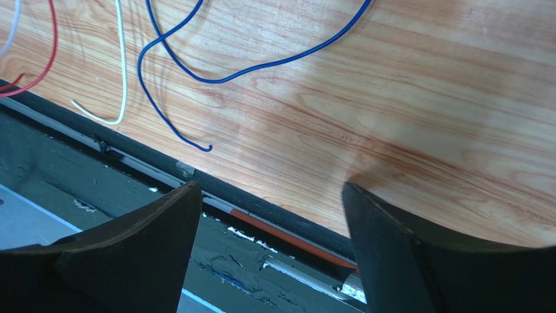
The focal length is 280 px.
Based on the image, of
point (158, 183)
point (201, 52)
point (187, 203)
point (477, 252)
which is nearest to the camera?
point (477, 252)

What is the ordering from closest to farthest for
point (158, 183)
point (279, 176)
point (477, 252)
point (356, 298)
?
point (477, 252)
point (279, 176)
point (356, 298)
point (158, 183)

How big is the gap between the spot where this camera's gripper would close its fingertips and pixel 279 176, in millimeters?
17

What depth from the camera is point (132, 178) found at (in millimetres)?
228

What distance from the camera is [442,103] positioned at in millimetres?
113

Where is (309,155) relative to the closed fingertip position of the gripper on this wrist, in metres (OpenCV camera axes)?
(0.020, -0.017, 0.001)

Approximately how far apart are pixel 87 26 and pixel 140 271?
0.517ft

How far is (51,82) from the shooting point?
208mm

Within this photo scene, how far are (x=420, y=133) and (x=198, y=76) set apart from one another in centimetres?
11.0

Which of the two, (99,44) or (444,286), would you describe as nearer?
(444,286)

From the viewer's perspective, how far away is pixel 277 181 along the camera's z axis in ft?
0.553

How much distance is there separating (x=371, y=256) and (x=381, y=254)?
0.011 m

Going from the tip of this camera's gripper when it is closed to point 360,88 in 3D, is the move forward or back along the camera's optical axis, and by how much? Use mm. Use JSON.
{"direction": "back", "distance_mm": 27}

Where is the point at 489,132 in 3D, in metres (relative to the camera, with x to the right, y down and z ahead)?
(0.086, -0.009, 0.111)

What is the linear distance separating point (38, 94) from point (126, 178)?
0.095m

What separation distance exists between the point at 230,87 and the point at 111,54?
84 mm

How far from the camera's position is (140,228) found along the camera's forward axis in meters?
0.084

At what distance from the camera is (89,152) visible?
0.789 feet

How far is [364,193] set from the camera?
12.1cm

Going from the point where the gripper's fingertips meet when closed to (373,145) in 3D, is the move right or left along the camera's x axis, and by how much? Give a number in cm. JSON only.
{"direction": "right", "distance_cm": 4.8}

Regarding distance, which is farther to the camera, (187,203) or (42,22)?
(42,22)

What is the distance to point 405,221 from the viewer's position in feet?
0.292

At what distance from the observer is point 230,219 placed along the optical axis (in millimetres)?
211

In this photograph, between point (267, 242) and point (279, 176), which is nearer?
point (279, 176)

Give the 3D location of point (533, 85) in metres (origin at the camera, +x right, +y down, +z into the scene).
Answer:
(0.092, -0.025, 0.099)

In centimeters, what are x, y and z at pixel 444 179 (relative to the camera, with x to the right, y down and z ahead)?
(7.8, 1.1, 12.8)

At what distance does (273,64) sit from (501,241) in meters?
0.137
